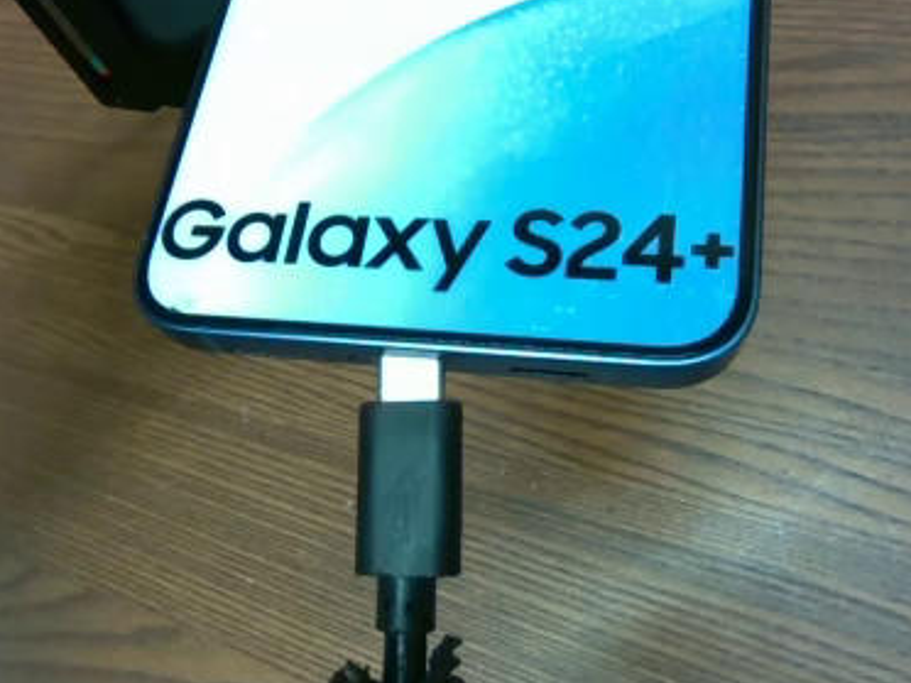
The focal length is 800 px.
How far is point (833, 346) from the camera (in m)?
0.27
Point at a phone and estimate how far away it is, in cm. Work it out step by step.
Location: (466, 172)
Edges: (170, 170), (760, 187)
Apparent size = √((760 - 170)² + (187 - 170)²) = 590 px
True size ≈ 7.3 cm
Depth = focal length × true size / apparent size = 800 × 7.3 / 590 = 9.9 cm
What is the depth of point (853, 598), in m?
0.25
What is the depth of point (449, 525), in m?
0.09
